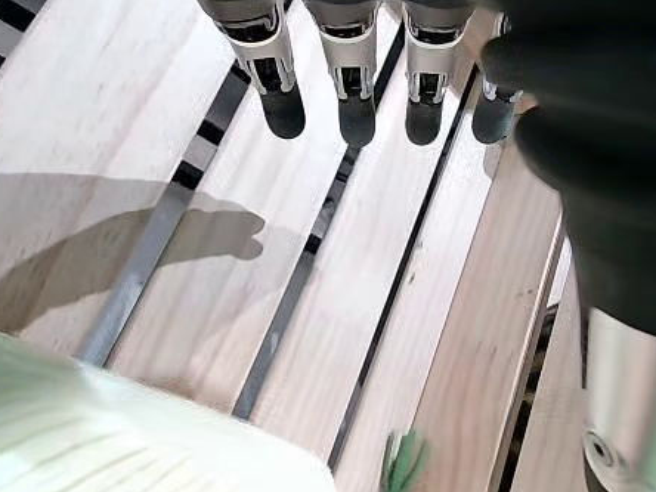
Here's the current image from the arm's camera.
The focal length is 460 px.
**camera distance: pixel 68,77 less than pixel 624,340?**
No.

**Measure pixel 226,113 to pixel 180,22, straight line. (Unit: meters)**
Approximately 0.038 meters.

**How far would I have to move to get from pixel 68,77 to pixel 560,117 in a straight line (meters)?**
Approximately 0.175 meters.

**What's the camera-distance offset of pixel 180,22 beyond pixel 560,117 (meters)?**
Approximately 0.140 meters.

